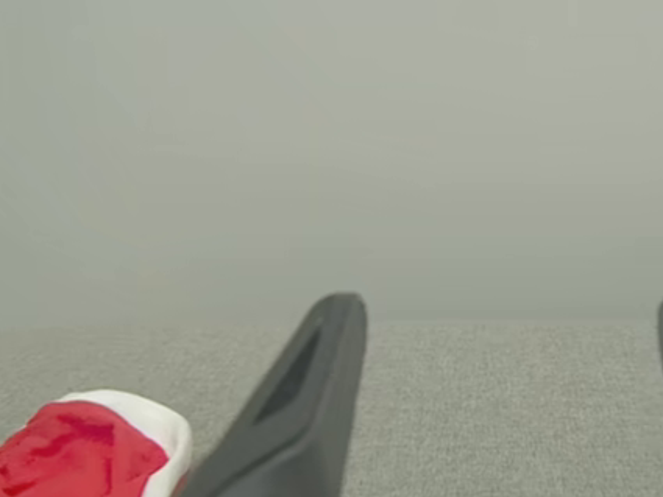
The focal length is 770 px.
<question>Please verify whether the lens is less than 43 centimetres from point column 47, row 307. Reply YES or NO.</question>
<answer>NO</answer>
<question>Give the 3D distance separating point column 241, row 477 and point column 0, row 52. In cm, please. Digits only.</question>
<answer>77.2</answer>
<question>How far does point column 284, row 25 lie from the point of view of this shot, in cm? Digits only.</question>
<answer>69.4</answer>
